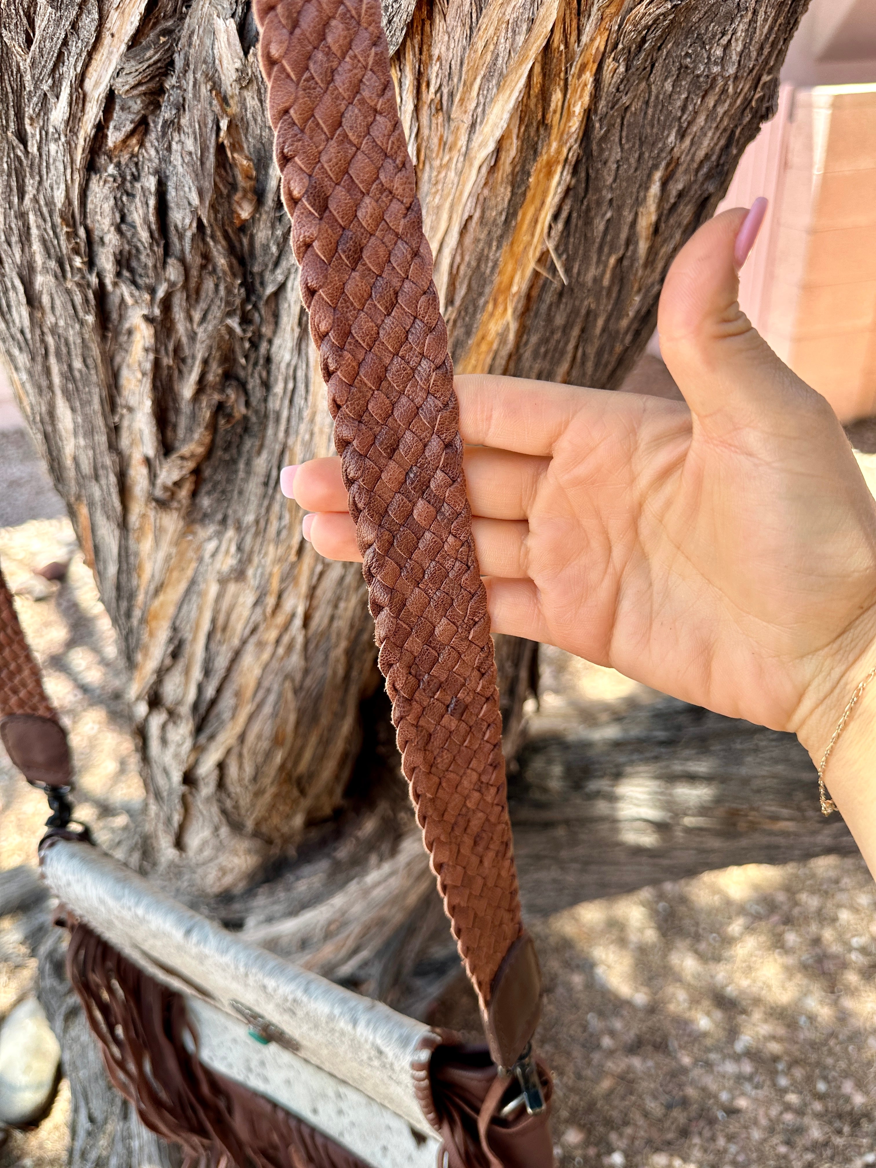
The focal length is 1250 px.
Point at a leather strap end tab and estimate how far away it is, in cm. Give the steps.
Position in the image: (514, 1002)
Edges: (502, 1065), (526, 932)
Apparent size = √((526 - 502)² + (1065 - 932)²) = 135 px
Physical size ≈ 4.7 cm
Distance from the camera = focal length · physical size / apparent size = 1250 · 4.7 / 135 = 43.5 cm
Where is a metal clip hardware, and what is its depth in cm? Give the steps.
Position in the image: (526, 1085)
Edges: (527, 1112), (528, 1042)
Apparent size = √((528 - 527)² + (1112 - 1042)²) = 70 px
Physical size ≈ 2.5 cm
Distance from the camera = focal length · physical size / apparent size = 1250 · 2.5 / 70 = 44.6 cm
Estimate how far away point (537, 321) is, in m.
0.48
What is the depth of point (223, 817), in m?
0.60
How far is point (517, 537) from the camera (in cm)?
46.8
